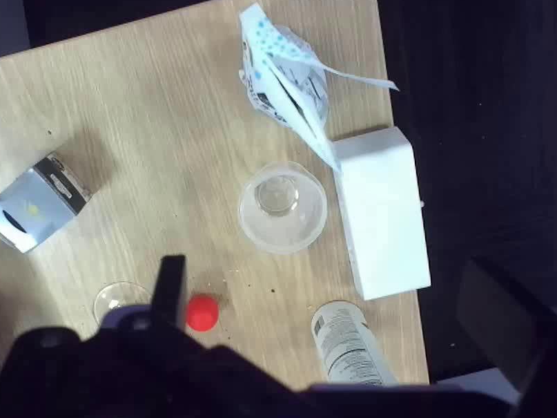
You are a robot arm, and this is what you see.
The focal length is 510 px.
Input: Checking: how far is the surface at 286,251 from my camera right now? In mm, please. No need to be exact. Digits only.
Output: 611
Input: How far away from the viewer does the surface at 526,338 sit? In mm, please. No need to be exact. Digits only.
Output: 132
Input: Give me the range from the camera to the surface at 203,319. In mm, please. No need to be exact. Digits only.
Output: 603
